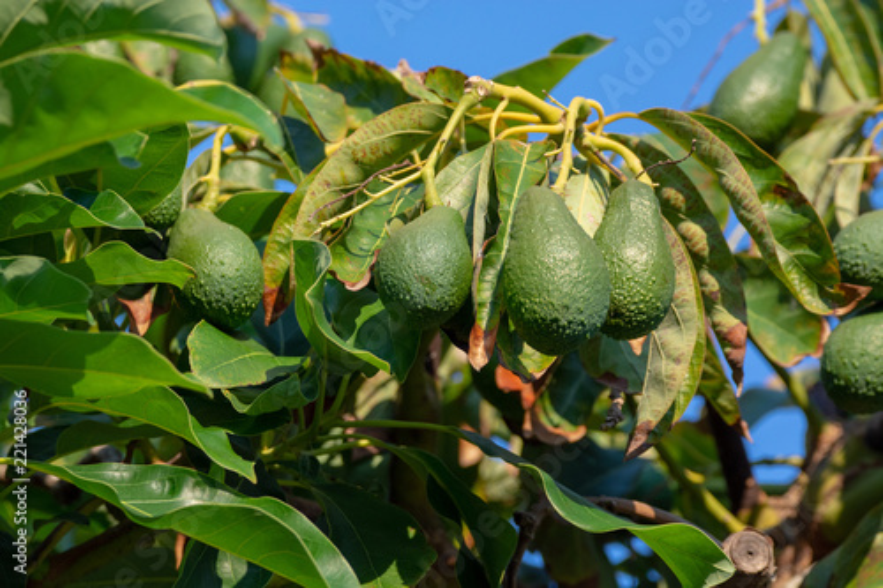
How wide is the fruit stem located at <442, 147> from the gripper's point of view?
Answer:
~7mm
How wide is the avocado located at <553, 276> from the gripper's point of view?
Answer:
~57mm
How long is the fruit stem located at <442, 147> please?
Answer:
~76mm
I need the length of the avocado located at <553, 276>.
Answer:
~92mm
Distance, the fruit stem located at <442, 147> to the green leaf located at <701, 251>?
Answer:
~185mm
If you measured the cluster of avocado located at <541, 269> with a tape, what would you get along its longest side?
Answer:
~167mm
